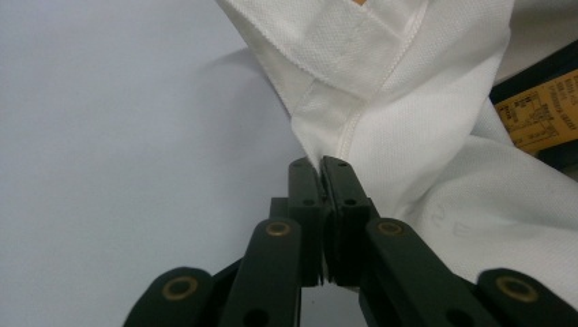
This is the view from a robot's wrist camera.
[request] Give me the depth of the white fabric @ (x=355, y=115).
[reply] 4.7 in
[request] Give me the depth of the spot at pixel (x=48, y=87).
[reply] 5.9 in
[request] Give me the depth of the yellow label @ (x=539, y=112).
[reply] 4.8 in
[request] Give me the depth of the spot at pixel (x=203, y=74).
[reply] 6.5 in
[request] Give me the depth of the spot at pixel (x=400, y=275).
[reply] 2.3 in
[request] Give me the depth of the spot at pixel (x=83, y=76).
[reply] 6.1 in
